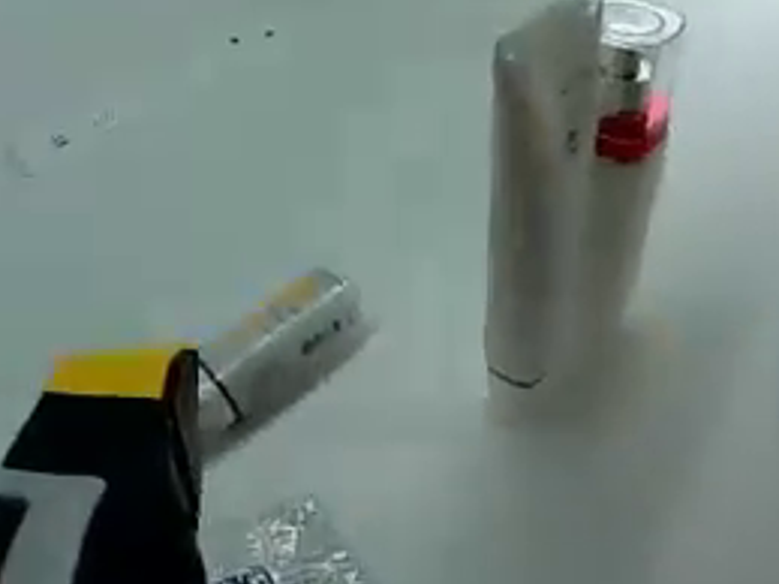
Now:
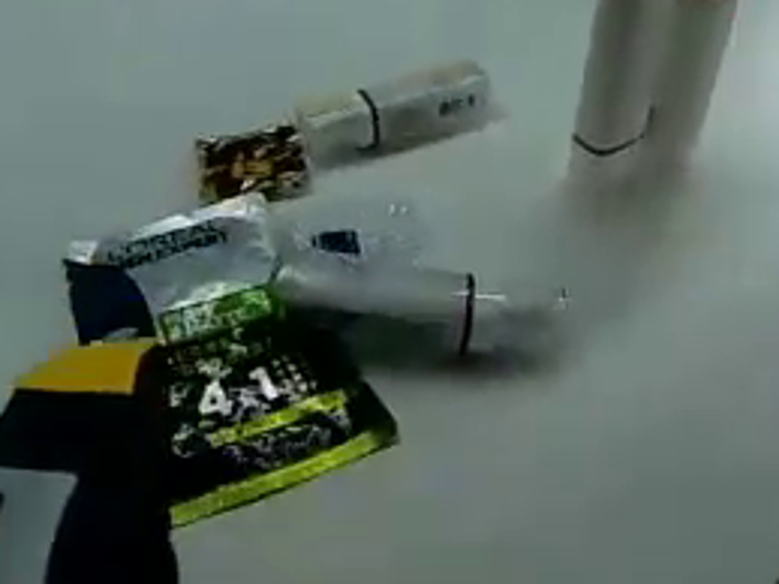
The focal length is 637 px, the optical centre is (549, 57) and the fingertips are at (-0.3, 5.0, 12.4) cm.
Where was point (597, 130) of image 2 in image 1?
[517, 363]
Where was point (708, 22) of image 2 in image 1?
[633, 189]
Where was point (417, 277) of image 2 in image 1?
out of view
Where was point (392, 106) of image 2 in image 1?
[242, 369]
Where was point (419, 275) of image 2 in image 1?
out of view
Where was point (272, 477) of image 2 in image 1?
out of view
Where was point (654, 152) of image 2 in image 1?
[583, 336]
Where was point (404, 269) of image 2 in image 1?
out of view
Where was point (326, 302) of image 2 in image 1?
out of view
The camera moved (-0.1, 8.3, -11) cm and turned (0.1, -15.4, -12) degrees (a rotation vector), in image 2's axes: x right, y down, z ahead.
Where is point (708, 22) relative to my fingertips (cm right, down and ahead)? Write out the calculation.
Same point in image 1: (633, 189)
Lens distortion: small
Without the rotation = (633, 189) rotated by (-0.1, 15.4, 12) degrees = (784, 234)
Parallax in y = 234 - 22 = 212 px
Pixels from centre = 234 - 57 = 177 px
Depth = (focal length * move down - pixels from centre * move ahead) / parallax = (637 * 8.3 - 177 * (-11)) / 212 = (5287.1 - (-1947)) / 212 = 7234.1 / 212 = 34.1 cm
Right of the camera ≈ 8.7 cm
Down from the camera ≈ -1.9 cm
From the fingertips = (right, down, depth) - fingertips = (8.7, -1.9, 34.1) - (-0.3, 5.0, 12.4) = (9.0, -6.9, 21.7) cm
Between the fingers? no
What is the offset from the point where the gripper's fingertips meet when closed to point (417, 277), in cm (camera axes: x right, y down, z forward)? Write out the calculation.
Same point in image 1: out of view, so can't triangulate
Estimated depth ≈ 24.7 cm
Right of the camera ≈ -5.4 cm
Down from the camera ≈ 9.0 cm
From the fingertips = (right, down, depth) - fingertips = (-5.4, 9.0, 24.7) - (-0.3, 5.0, 12.4) = (-5.1, 4.0, 12.3) cm
Between the fingers? no
